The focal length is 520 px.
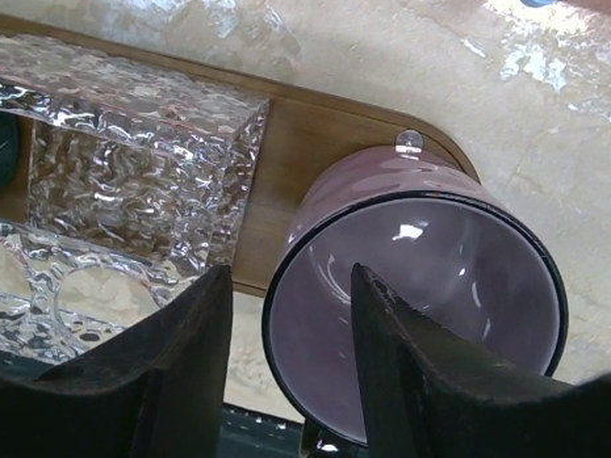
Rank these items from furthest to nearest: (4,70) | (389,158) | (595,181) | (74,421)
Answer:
(595,181), (389,158), (4,70), (74,421)

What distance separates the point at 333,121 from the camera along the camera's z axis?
220 millimetres

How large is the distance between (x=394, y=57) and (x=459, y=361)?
18.3cm

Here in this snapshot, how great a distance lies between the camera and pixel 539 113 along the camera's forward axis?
0.238m

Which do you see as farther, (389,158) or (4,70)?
(389,158)

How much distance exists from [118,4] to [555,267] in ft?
0.696

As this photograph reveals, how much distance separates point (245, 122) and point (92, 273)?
0.068 m

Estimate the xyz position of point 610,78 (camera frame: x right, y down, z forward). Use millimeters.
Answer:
(137, -68, 230)

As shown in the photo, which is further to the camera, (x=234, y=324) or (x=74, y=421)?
(x=234, y=324)

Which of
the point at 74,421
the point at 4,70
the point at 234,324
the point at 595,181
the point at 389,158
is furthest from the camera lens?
the point at 234,324

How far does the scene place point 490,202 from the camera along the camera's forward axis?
0.140 metres

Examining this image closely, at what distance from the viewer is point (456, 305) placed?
0.197 m

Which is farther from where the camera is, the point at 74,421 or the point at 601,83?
the point at 601,83

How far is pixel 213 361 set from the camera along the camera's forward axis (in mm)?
113

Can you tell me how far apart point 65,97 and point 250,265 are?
0.127m

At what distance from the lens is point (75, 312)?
0.556 ft

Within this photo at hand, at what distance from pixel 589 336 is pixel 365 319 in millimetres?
214

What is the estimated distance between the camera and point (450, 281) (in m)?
0.201

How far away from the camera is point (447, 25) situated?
0.745ft

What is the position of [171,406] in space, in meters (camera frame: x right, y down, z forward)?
(-0.020, 0.026, 0.077)

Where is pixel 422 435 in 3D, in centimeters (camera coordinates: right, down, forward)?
(1.5, 2.7, 6.8)

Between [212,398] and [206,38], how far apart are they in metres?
0.178

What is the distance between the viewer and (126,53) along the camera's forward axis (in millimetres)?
218
